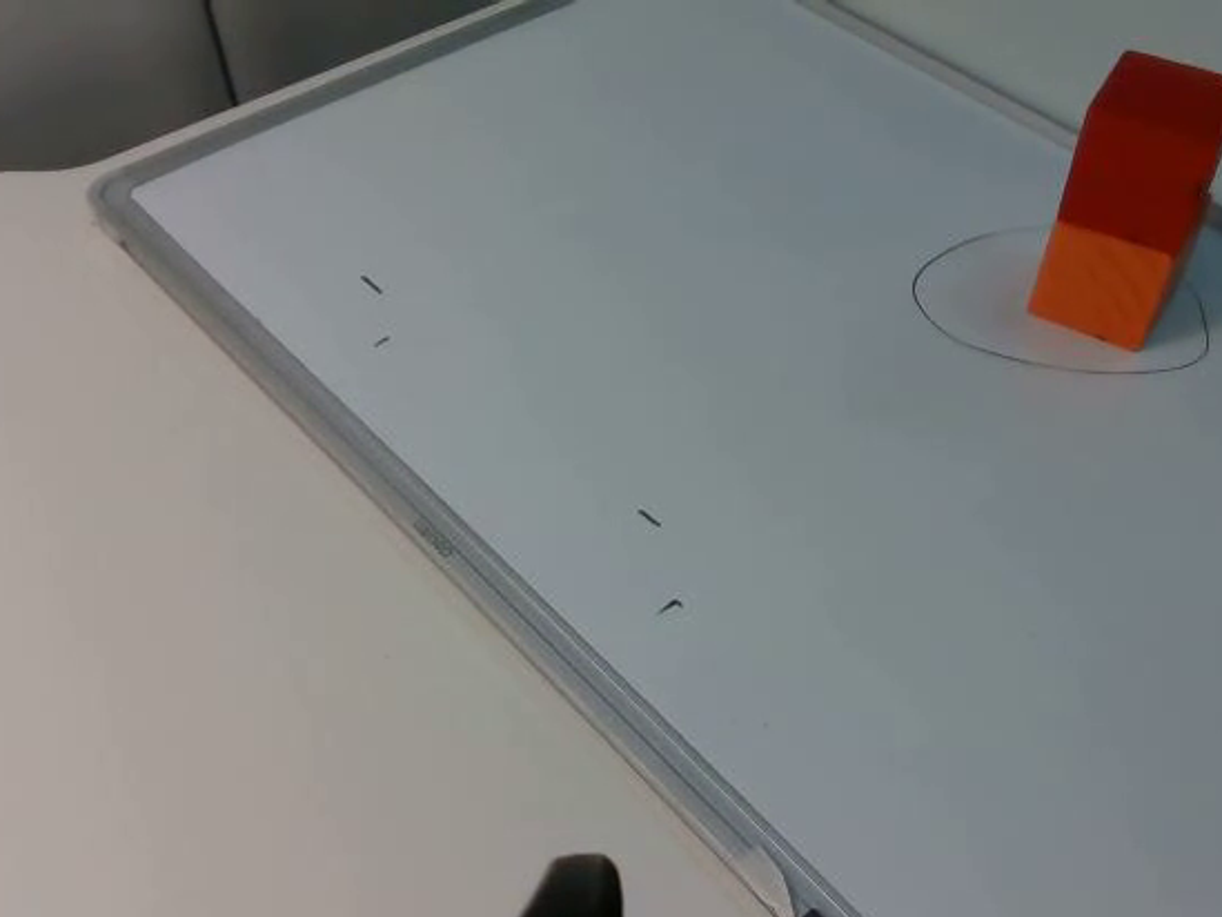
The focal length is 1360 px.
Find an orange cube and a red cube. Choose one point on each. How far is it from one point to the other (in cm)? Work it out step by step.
Orange cube: at (1109, 281), depth ≈ 55.7 cm
Red cube: at (1158, 139), depth ≈ 50.7 cm
Gap in the image plane ≈ 4.2 cm
Depth gap = 55.7 - 50.7 = 5.0 cm
Distance = √(gap in the image plane² + depth gap²) = √(4.2² + 5.0²) = 6.5 cm
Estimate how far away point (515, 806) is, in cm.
44.2
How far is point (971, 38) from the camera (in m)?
0.746
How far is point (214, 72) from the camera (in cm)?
77.5
